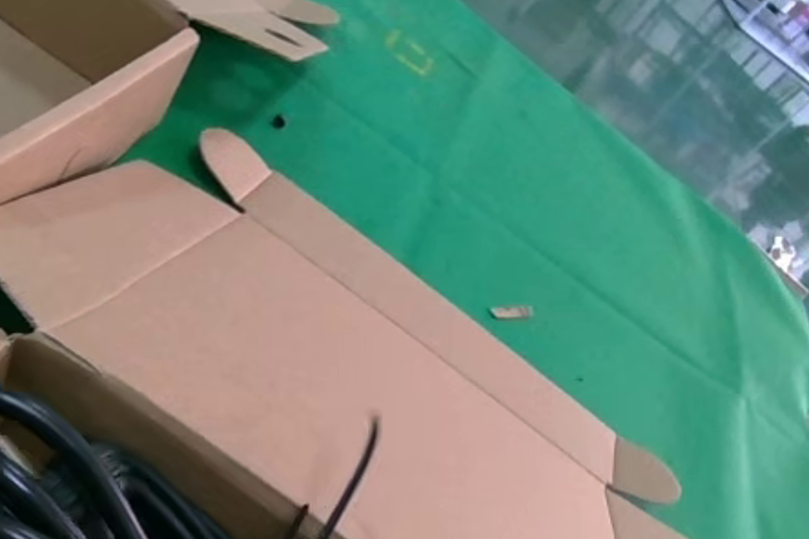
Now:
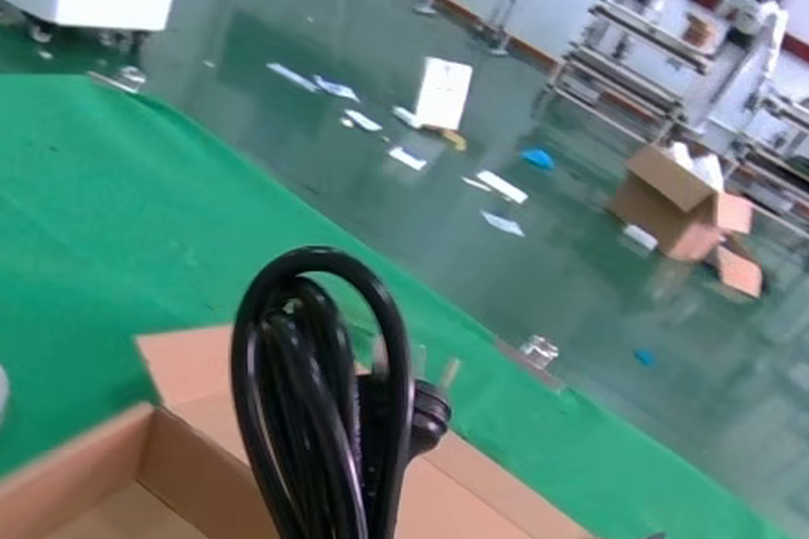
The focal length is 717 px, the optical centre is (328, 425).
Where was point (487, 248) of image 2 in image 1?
out of view
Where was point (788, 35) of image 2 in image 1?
out of view
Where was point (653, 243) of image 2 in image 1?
out of view
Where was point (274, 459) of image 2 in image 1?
moved
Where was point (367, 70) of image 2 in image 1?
out of view
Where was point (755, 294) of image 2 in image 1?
out of view
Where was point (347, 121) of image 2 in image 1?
out of view
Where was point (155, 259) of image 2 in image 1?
out of view
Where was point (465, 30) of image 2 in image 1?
out of view
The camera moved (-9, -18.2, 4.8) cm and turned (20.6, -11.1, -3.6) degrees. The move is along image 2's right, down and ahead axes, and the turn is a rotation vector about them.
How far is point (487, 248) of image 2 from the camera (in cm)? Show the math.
Match in image 1: out of view, so can't triangulate
Depth ≈ 317.4 cm
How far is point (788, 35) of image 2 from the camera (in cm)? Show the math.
Match in image 1: out of view, so can't triangulate
Depth ≈ 564.1 cm
